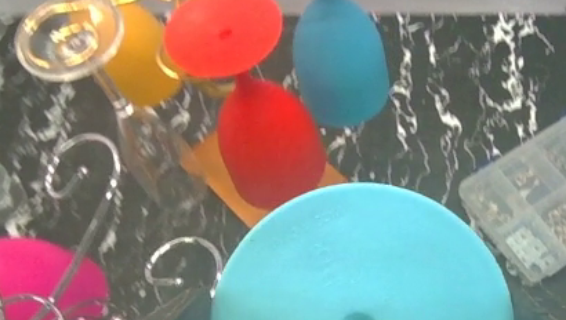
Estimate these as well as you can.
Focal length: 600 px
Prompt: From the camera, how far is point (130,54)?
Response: approximately 569mm

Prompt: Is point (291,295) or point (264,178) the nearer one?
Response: point (291,295)

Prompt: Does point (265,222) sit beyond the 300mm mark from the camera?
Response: no

